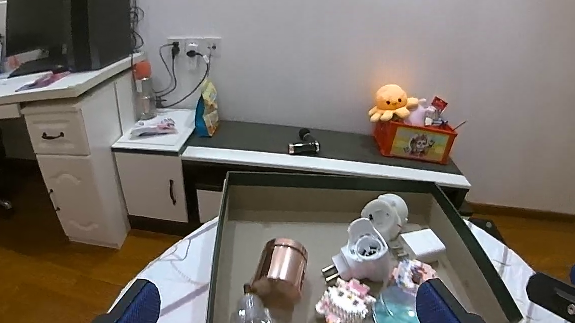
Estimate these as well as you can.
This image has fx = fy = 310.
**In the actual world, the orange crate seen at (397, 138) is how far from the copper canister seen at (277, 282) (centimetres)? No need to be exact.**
approximately 109 cm

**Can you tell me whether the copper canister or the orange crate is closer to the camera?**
the copper canister

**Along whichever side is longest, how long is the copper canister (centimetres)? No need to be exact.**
approximately 7 cm

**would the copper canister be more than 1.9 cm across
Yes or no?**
yes

